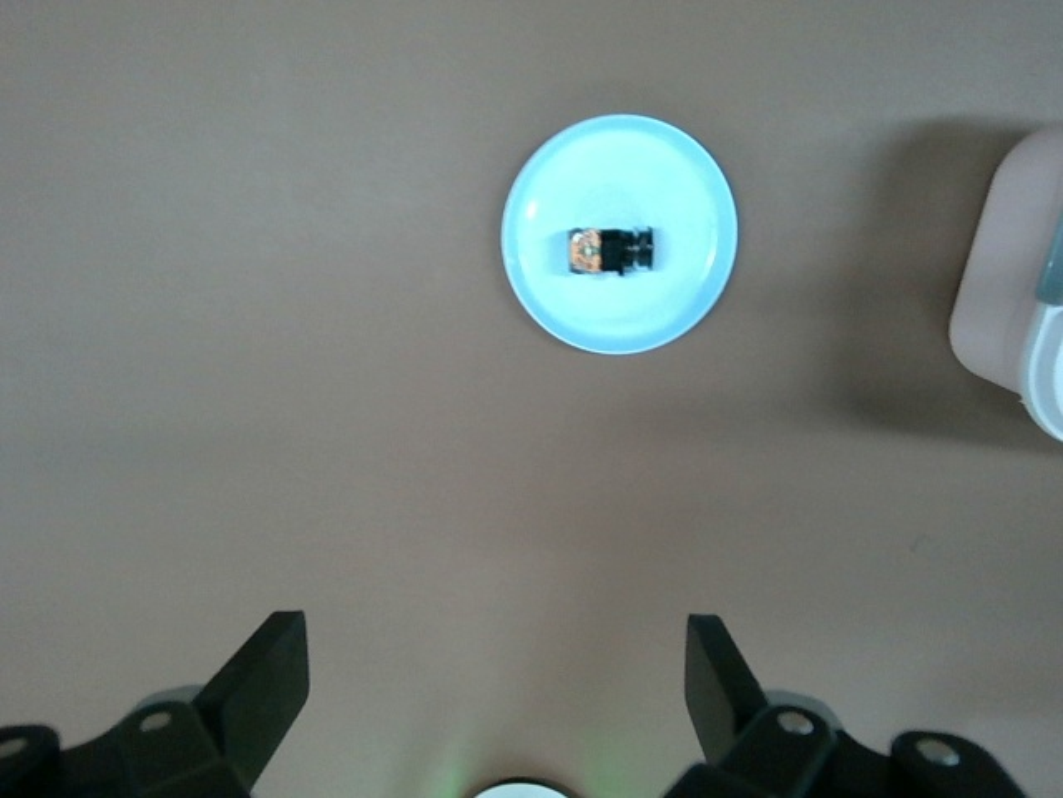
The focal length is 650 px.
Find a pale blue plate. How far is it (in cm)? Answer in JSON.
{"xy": [625, 173], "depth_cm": 51.4}
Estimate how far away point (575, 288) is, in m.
0.54
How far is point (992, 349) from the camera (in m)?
0.46
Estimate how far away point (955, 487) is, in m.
0.57
